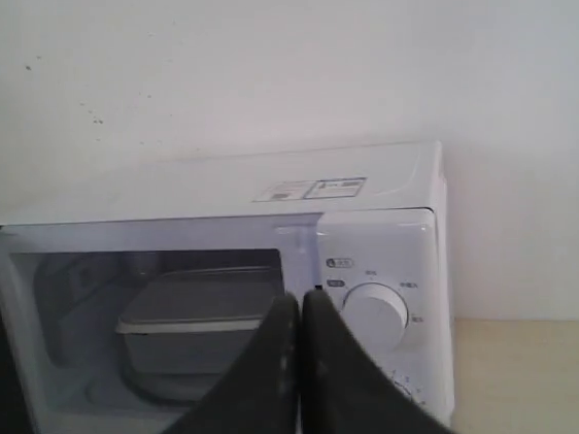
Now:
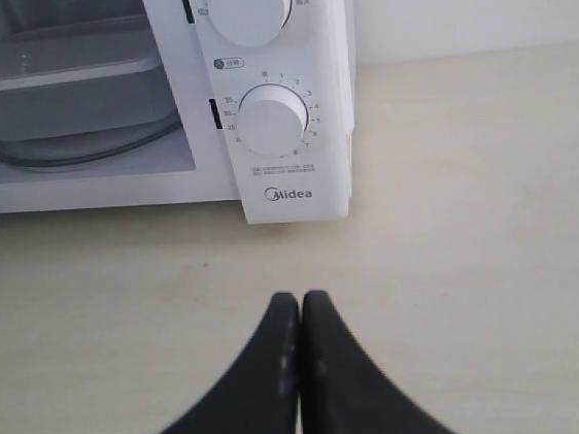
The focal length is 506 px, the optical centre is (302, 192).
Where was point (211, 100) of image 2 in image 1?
hidden
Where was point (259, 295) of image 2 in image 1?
out of view
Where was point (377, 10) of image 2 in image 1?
[472, 273]
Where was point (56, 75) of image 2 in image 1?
[197, 325]
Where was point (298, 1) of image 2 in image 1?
[413, 319]
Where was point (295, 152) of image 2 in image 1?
out of view
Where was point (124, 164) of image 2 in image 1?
hidden
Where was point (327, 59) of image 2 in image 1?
[435, 364]
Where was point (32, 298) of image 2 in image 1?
out of view
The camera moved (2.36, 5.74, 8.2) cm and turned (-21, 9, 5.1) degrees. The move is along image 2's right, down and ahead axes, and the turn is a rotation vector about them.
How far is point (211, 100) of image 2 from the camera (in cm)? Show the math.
Match in image 1: hidden, so can't triangulate
Depth by eye ~ 37.6 cm
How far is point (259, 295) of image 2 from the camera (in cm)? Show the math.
Match in image 1: out of view, so can't triangulate
Depth by eye ~ 36.7 cm
